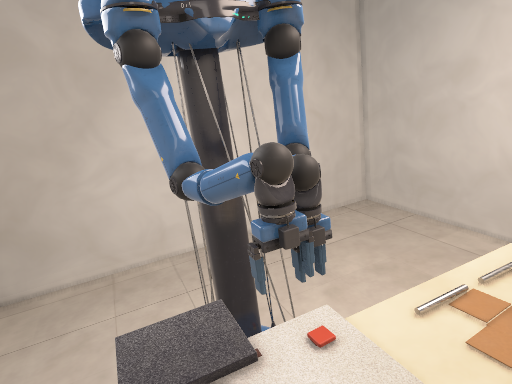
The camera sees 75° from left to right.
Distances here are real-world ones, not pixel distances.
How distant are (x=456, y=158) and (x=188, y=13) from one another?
106.27 inches

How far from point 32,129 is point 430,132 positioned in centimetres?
326.1

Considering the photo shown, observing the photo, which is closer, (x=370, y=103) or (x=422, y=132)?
(x=422, y=132)

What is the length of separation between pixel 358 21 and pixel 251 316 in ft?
10.691

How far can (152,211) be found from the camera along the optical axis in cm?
292.3

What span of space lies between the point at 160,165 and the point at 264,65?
133.3 cm

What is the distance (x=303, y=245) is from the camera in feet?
2.109

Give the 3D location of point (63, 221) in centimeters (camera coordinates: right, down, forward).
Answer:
(-153.8, 23.6, 264.4)

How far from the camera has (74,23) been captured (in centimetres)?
242.1

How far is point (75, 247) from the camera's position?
271.8 cm

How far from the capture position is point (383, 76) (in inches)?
130.36

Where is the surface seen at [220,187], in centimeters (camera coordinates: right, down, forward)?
(-7.1, -0.9, 66.2)

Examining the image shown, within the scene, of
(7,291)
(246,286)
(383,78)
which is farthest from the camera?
(383,78)

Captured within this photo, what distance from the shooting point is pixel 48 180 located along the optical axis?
2.546 m

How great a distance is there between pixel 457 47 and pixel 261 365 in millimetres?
2878

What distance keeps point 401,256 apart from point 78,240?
2.589 m

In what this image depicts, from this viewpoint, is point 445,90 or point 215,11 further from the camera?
point 445,90

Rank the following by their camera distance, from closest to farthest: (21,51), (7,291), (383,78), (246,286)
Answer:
(246,286) < (21,51) < (7,291) < (383,78)

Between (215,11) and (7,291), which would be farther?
(7,291)

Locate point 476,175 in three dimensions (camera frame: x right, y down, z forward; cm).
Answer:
(178.7, -13.4, 268.3)

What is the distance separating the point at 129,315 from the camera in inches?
88.82

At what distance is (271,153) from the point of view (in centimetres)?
54.6

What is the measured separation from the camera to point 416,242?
9.012ft
